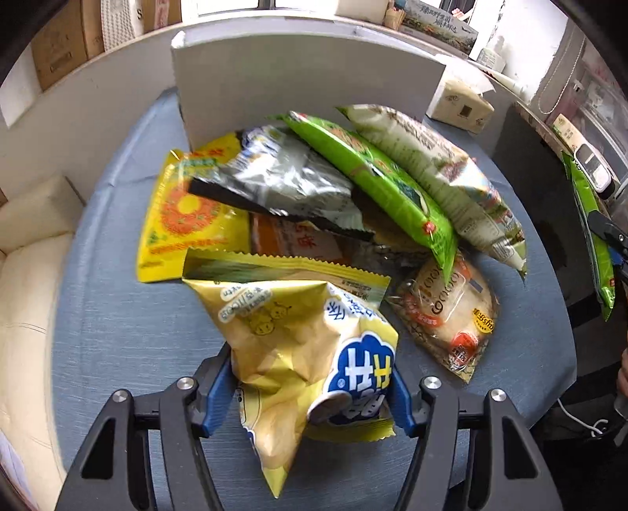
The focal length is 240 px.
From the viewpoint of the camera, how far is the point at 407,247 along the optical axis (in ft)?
0.509

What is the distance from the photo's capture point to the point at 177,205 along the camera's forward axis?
15.5 cm

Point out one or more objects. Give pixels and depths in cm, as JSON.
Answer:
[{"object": "shiny silver foil pack", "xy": [282, 181], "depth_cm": 12.0}, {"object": "long pale printed bag", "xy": [431, 168], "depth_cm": 14.6}, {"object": "big white cardboard box", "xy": [306, 90], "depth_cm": 17.5}, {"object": "long bright green seaweed pack", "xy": [376, 184], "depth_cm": 12.1}]

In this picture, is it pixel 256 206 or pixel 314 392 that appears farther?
pixel 256 206

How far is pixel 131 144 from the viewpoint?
212 mm

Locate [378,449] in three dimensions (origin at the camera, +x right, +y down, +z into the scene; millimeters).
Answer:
(42, 109, 115)

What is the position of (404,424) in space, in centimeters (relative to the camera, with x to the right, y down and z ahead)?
(3.3, 5.2, 6.7)

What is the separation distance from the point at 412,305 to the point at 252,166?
12.9 cm

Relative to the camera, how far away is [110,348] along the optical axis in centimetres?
11.9

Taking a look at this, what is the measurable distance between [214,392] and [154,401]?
25 millimetres

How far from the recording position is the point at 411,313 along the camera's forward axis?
14.5cm

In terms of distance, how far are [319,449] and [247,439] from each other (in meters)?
0.042

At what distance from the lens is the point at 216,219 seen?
0.510 ft

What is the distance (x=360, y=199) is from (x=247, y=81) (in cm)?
13.9

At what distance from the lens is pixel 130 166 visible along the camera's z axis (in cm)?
19.4

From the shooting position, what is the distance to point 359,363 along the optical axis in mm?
79

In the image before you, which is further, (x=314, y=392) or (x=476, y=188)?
(x=476, y=188)

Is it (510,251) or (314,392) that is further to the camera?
(510,251)
